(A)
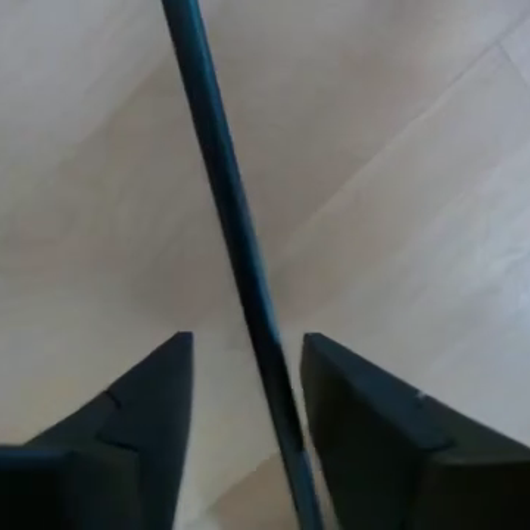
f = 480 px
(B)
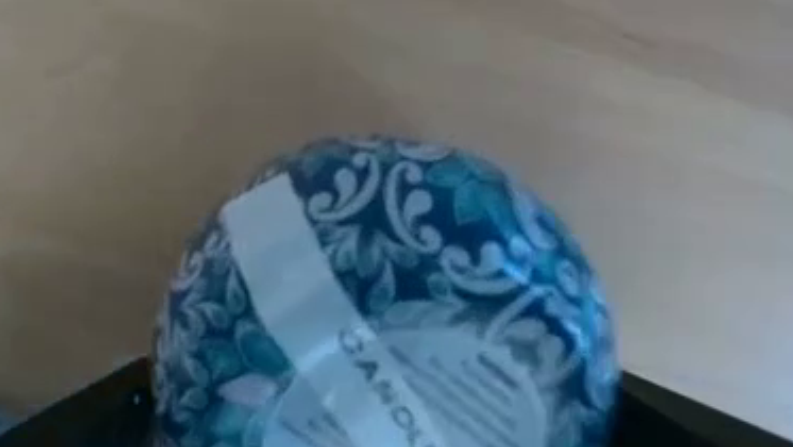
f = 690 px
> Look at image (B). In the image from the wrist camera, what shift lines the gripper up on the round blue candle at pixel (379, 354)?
0.00 m to the left and 0.02 m up
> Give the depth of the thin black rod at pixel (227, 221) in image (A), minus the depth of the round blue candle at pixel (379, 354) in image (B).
0.03 m
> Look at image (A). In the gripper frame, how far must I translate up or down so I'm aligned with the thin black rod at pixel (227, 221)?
0.03 m up
